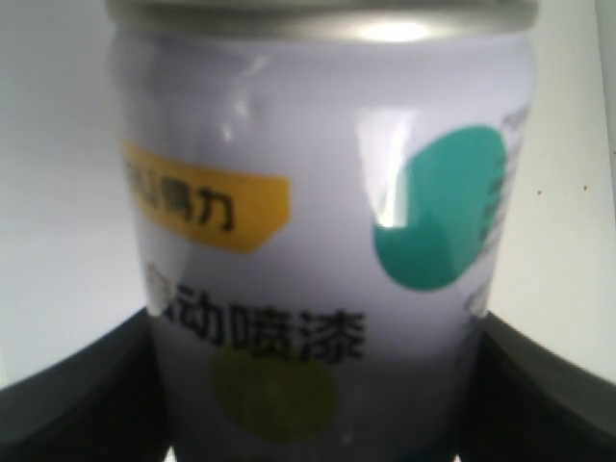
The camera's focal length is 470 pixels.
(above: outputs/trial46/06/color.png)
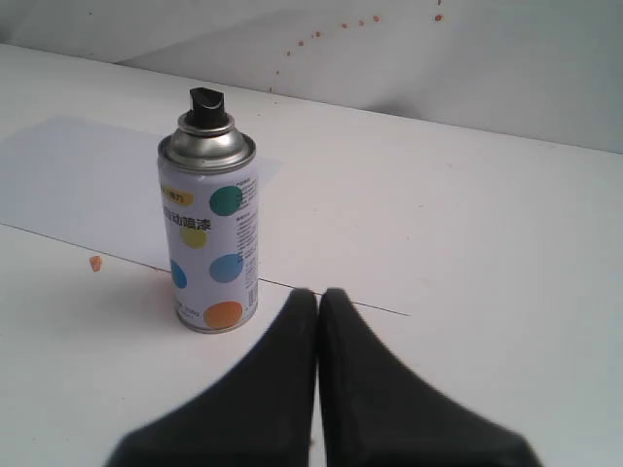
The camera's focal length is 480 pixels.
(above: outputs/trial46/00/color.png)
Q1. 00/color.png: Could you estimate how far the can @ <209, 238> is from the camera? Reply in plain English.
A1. The can @ <209, 238> sits 29.4 cm from the camera.

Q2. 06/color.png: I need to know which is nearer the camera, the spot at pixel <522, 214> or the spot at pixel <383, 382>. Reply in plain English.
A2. Looking at the spot at pixel <522, 214> and the spot at pixel <383, 382>, the camera sits closer to the spot at pixel <383, 382>.

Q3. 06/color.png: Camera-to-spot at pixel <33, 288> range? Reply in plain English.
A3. The spot at pixel <33, 288> is at a depth of 20.4 cm.

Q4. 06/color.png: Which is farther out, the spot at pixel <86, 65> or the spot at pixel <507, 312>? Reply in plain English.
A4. Of the pair the spot at pixel <86, 65> and the spot at pixel <507, 312>, the one farther out is the spot at pixel <507, 312>.

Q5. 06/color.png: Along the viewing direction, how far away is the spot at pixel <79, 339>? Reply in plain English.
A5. From the lens, the spot at pixel <79, 339> is about 21.2 cm away.

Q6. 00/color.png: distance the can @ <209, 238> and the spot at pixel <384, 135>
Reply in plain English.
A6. The segment joining the can @ <209, 238> and the spot at pixel <384, 135> has a length of 40.8 cm.

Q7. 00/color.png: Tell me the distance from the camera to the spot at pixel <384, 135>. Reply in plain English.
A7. Measured from the camera, the spot at pixel <384, 135> is 64.9 cm away.

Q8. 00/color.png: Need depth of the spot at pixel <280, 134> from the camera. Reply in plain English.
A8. Seen from the camera, the spot at pixel <280, 134> lies at a depth of 63.0 cm.

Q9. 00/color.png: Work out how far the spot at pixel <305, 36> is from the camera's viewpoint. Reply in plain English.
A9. The spot at pixel <305, 36> appears at a camera distance of 69.1 cm.

